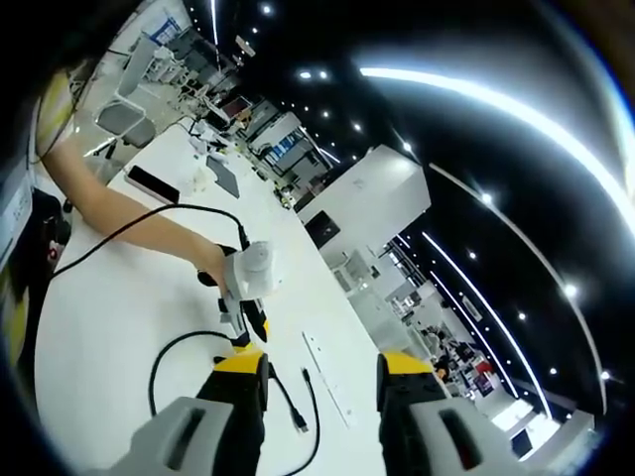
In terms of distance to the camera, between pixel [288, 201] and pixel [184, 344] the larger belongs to pixel [288, 201].
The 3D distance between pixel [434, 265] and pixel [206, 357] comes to 5.46 metres.
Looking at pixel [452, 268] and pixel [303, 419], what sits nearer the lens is pixel [303, 419].
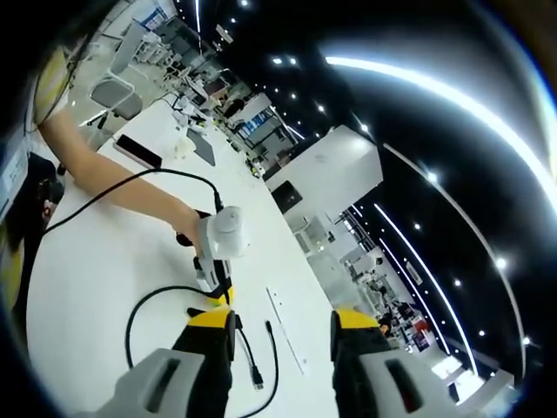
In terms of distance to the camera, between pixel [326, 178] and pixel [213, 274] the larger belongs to pixel [326, 178].
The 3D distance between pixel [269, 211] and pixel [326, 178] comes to 2.17 metres.
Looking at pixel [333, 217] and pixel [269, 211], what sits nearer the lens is pixel [269, 211].
